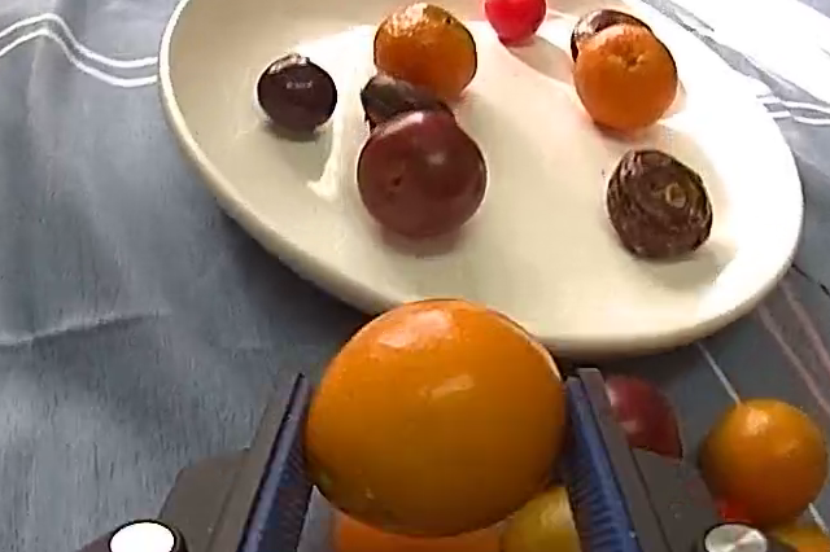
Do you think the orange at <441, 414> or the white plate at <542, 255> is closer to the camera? Going with the orange.
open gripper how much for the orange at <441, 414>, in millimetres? It's about 36 mm across.
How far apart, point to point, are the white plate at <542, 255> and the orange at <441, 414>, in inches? That's roughly 7.1 in.
